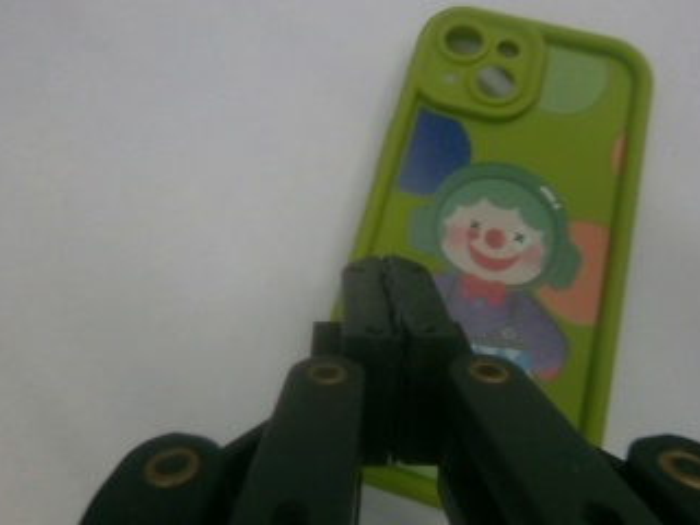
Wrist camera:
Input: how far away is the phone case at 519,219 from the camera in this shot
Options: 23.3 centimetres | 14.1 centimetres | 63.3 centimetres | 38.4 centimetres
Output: 14.1 centimetres
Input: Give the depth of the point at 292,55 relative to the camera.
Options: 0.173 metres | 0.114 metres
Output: 0.173 metres
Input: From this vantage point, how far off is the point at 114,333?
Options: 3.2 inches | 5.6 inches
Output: 5.6 inches
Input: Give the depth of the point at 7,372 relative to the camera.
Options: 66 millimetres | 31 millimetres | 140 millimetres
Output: 140 millimetres
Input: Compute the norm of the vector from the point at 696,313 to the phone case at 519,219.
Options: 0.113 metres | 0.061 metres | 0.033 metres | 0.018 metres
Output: 0.061 metres
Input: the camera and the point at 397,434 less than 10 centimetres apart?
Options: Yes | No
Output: Yes
